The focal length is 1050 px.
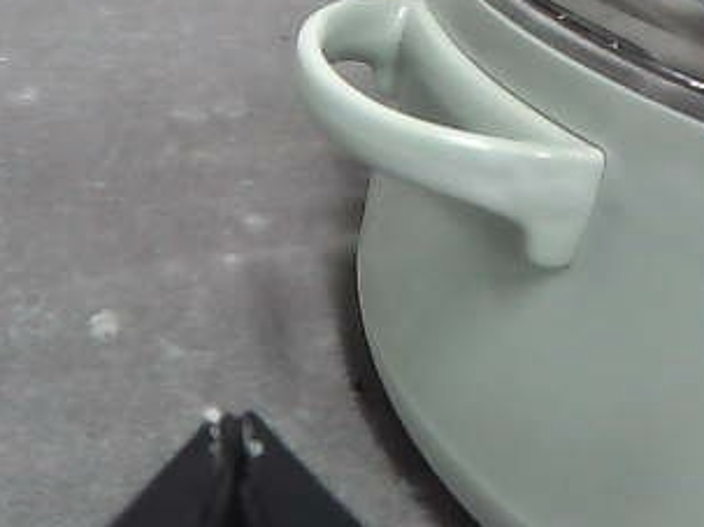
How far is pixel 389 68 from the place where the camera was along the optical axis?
239mm

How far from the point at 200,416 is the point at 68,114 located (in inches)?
7.03

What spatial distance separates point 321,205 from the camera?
38.4 centimetres

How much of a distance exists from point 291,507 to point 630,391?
113 millimetres

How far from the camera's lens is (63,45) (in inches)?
18.45

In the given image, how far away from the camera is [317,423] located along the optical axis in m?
0.295

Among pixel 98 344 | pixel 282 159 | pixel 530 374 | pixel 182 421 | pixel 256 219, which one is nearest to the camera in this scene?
pixel 530 374

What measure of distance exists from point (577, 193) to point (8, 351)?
185 millimetres

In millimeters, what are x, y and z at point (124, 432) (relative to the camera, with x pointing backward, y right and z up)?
(-283, -62, -46)

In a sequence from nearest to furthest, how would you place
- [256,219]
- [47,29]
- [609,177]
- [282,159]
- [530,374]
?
[609,177] → [530,374] → [256,219] → [282,159] → [47,29]

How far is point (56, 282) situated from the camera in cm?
33.2

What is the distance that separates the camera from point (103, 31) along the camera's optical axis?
1.588 ft

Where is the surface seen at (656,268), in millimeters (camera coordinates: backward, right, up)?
(-188, 52, -1)

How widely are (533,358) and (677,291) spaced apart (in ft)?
0.121

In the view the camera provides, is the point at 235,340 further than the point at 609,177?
Yes

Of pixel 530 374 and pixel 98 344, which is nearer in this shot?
pixel 530 374

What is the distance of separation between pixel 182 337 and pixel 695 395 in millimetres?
167

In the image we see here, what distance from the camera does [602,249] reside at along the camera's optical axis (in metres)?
0.193

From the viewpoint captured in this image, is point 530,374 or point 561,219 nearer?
point 561,219

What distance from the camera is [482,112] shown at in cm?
20.4

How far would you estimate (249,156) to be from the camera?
407mm

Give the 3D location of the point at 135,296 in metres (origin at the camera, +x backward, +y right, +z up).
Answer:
(-0.331, -0.069, -0.010)

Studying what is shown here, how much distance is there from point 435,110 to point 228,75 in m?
0.256
